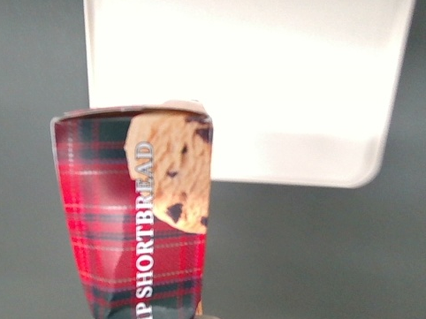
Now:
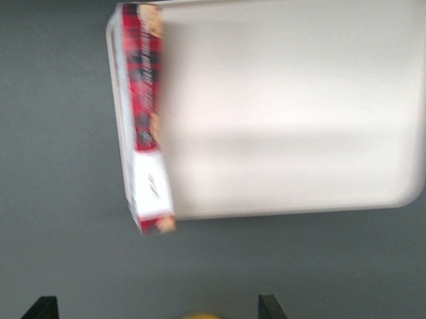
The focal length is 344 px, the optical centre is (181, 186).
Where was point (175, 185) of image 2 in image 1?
hidden
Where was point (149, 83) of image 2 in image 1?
moved
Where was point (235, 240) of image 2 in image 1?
hidden
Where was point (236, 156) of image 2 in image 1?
hidden
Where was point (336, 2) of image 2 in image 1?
out of view
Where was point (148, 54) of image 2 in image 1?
moved
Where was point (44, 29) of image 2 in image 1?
out of view
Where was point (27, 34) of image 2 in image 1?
out of view
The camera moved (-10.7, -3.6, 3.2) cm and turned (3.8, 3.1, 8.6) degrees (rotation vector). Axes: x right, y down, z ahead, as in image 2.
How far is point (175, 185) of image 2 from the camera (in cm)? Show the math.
Match in image 1: hidden, so can't triangulate
Estimated depth: about 45.4 cm
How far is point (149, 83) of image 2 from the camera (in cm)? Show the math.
Match in image 1: it moved, so can't triangulate
Estimated depth: about 35.3 cm
